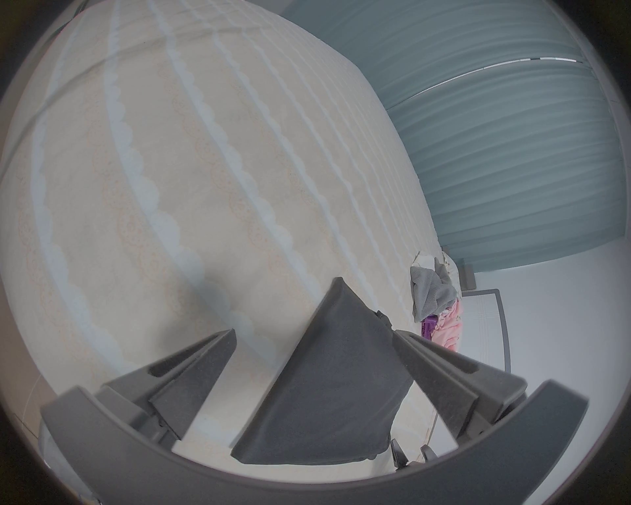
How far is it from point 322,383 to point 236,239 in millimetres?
158

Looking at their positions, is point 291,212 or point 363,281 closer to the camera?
point 291,212

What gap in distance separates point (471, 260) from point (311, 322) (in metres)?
1.95

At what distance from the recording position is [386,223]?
34.5 cm

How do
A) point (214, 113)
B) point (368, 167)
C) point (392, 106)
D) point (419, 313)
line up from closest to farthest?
point (214, 113) → point (368, 167) → point (419, 313) → point (392, 106)

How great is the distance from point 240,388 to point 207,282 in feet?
0.27

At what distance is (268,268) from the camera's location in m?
0.14

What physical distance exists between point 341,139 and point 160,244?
317 millimetres

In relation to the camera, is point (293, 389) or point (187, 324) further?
point (293, 389)

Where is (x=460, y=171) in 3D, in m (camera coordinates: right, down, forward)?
(1.151, -0.644, 1.008)

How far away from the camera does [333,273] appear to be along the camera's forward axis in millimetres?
198

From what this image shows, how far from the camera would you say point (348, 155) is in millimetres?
281

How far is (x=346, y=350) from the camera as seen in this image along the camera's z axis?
176 millimetres

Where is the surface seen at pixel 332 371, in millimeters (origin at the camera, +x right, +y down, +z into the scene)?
(18, 125, 157)

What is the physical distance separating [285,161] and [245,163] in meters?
0.05

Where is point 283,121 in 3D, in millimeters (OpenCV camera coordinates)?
(-40, -166, 182)

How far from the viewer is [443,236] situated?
1.39 meters

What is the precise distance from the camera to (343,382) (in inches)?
6.47

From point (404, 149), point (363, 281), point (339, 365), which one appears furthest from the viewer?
point (404, 149)

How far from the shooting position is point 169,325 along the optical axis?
8.1 cm

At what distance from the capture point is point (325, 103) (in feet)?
0.88

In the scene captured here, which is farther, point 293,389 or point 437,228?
point 437,228

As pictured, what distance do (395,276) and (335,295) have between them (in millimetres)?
211
